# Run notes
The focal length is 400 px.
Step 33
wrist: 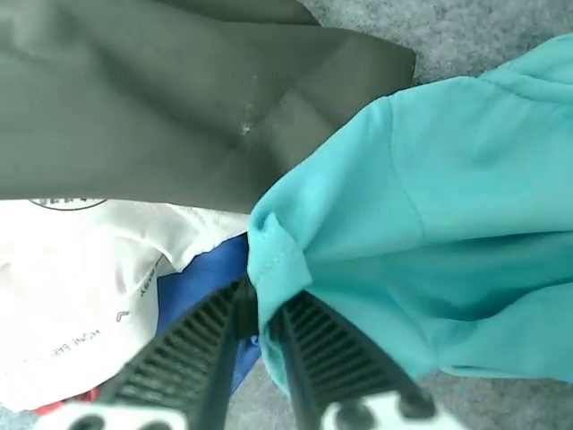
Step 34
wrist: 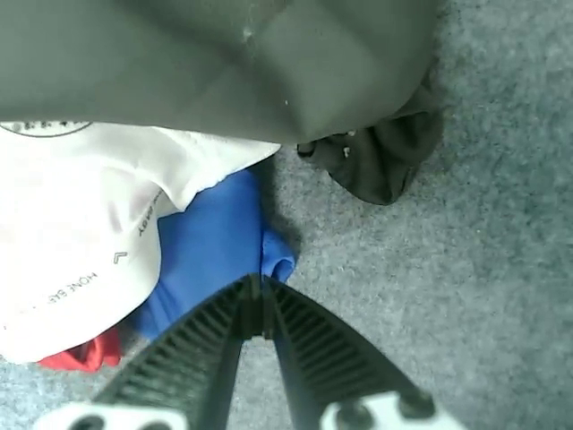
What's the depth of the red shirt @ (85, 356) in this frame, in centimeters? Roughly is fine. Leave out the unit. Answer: 18
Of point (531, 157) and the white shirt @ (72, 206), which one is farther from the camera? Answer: point (531, 157)
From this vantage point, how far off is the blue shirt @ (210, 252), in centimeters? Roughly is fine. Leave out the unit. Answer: 17
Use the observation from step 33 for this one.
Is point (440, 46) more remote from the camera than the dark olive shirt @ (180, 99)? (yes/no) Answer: yes
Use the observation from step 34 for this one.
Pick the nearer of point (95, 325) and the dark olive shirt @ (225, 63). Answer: dark olive shirt @ (225, 63)
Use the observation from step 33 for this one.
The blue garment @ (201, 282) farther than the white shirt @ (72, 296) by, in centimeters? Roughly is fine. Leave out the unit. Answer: 4
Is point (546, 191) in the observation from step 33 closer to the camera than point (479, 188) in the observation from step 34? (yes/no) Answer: yes
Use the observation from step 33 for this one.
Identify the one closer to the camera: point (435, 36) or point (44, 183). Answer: point (44, 183)
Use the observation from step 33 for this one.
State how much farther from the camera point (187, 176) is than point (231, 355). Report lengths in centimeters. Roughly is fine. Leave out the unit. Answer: 4
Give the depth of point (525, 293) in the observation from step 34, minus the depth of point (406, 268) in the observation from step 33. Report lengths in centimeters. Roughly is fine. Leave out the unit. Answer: 3
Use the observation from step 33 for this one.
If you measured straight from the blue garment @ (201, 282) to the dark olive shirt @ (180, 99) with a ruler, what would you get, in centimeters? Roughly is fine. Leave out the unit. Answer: 9
